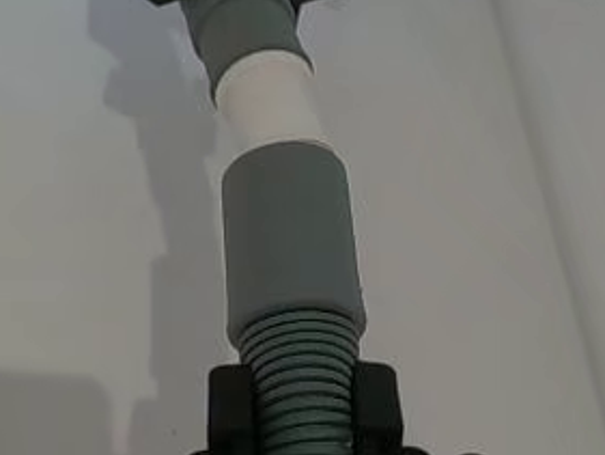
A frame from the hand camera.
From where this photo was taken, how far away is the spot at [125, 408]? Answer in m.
0.236
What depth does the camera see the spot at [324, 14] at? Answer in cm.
50.0
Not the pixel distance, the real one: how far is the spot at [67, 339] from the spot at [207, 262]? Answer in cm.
7.1
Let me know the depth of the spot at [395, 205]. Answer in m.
0.437
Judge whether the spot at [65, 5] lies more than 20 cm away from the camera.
Yes
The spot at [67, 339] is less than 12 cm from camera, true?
No
